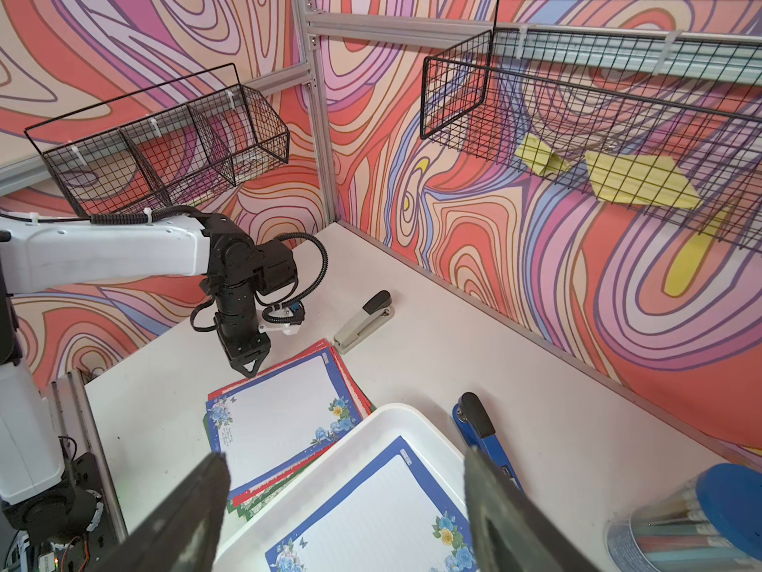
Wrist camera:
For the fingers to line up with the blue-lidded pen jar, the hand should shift 32 centimetres right.
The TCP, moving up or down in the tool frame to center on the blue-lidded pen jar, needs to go 19 centimetres down.
